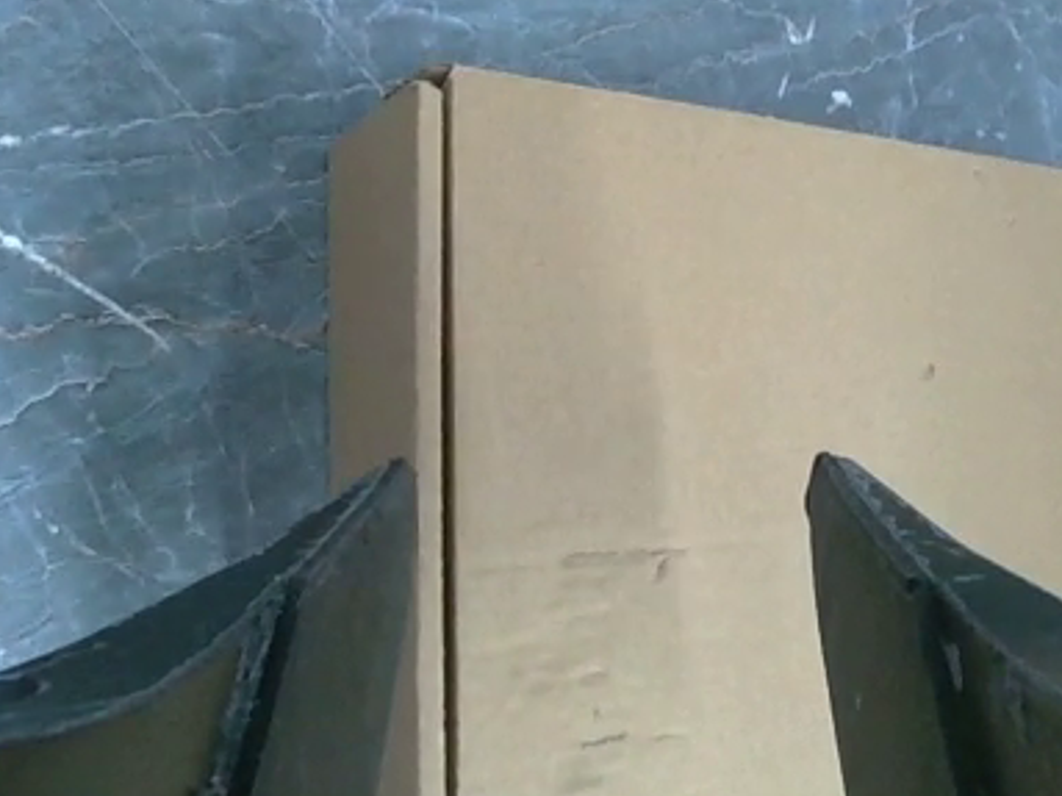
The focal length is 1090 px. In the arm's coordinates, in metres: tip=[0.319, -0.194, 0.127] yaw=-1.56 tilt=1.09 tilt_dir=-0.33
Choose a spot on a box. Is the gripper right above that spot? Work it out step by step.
Box: at (611, 303)
Where the gripper would land: (454, 481)
Offset right in the image ≈ 0.032 m
Offset up in the image ≈ 0.034 m
Image right, in the arm's axes = (cos(yaw), sin(yaw)) = (cos(-1.56), sin(-1.56)) = (0.011, -1.000)
Image up, in the arm's axes = (-sin(yaw), cos(yaw)) = (1.000, 0.011)
Move = offset right · image right + offset up · image up = 0.032 · (0.011, -1.000) + 0.034 · (1.000, 0.011) = (0.034, -0.032) m
Goal = tip + move = (0.319, -0.194) + (0.034, -0.032) = (0.353, -0.226) m
Length of the move = √(0.034² + (-0.032)²) = 0.047 m
Lined up (within 0.02 m)? 0.047 ≥ 0.02, so no
